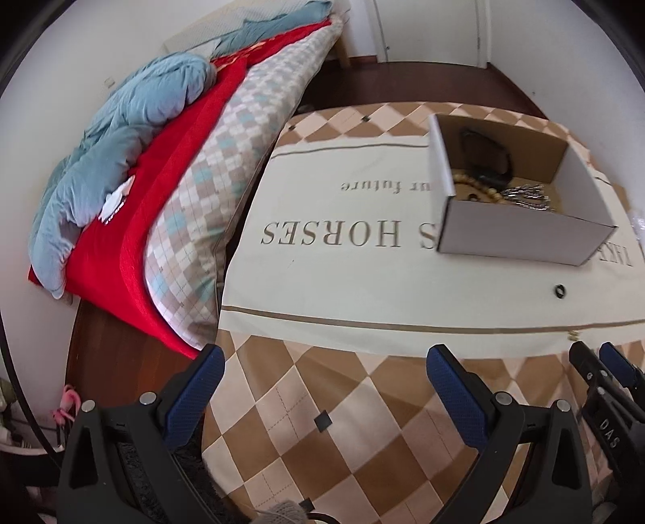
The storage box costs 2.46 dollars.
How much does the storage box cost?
2.46 dollars
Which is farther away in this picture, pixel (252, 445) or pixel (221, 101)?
pixel (221, 101)
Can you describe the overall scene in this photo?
The view shows a bedroom with a table in the foreground, covered by a diamond-patterned cloth and a cream cloth with printed lettering. An open box holding some small items sits on the table, and a bed with red and light blue bedding is on the left. Black gripper jaws with blue pads reach in from the bottom edge.
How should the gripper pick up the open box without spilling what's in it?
Grip it gently by a side wall and keep it level while lifting.
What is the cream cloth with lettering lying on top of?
It is lying on the brown and beige diamond-patterned tablecloth.
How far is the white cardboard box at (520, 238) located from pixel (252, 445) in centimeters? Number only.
28.5
